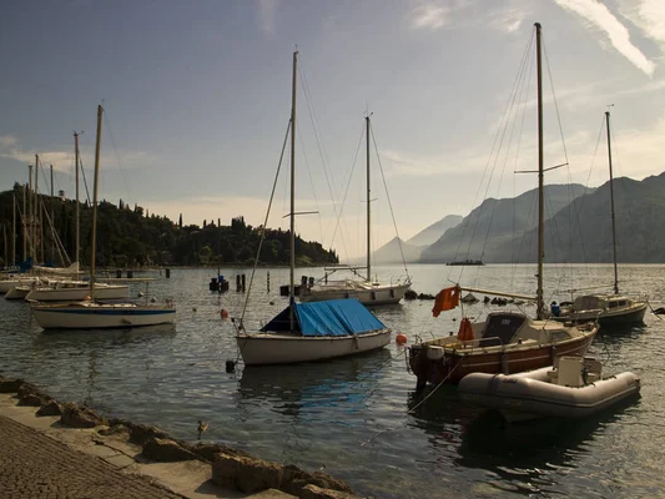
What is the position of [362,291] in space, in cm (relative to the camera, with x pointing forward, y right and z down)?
(5578, 311, 437)

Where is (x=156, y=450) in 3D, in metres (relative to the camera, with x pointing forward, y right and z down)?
(9.72, -3.21, 3.68)

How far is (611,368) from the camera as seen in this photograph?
24.9 metres

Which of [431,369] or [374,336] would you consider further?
[374,336]

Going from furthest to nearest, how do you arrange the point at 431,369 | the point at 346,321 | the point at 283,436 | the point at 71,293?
the point at 71,293, the point at 346,321, the point at 431,369, the point at 283,436

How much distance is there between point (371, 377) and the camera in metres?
22.5

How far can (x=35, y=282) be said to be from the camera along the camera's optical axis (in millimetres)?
59525

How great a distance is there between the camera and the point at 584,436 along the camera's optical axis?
15097 millimetres

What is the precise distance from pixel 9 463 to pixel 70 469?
45.1 inches

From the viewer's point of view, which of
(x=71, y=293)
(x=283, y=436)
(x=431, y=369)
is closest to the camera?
(x=283, y=436)

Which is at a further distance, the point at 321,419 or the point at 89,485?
the point at 321,419

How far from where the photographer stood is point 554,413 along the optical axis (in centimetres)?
1553

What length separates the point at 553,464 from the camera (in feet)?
42.5

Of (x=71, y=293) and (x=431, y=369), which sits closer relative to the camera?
(x=431, y=369)

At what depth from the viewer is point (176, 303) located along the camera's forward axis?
62.0 metres

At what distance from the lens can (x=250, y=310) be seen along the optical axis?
55.6m

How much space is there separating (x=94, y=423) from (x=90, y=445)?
64.7 inches

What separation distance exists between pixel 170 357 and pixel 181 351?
1.99 metres

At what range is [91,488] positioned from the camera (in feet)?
26.7

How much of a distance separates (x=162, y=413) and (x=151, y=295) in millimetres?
65829

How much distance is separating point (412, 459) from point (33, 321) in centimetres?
3693

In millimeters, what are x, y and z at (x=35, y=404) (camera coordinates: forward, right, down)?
(13560, -7568, 3963)

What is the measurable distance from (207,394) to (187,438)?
503 centimetres
